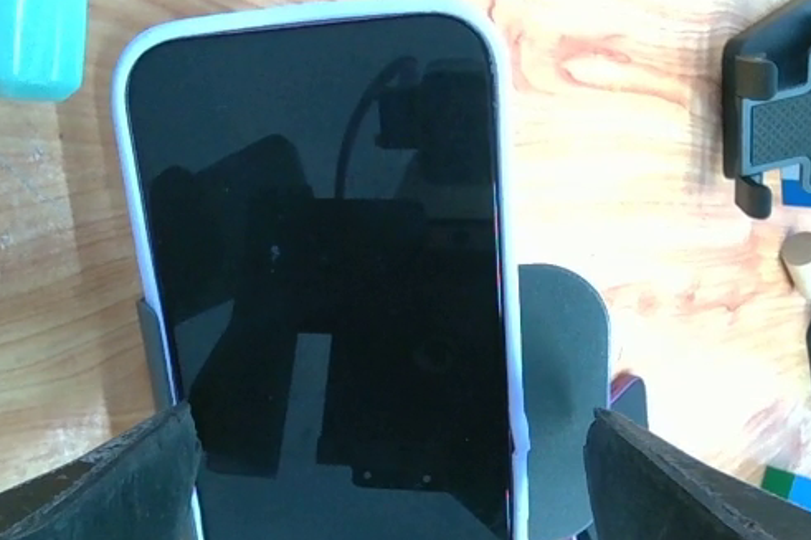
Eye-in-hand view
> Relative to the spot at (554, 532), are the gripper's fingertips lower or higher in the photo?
Higher
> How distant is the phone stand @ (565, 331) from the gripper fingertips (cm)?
About 4.3 centimeters
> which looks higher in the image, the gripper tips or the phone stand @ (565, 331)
The phone stand @ (565, 331)
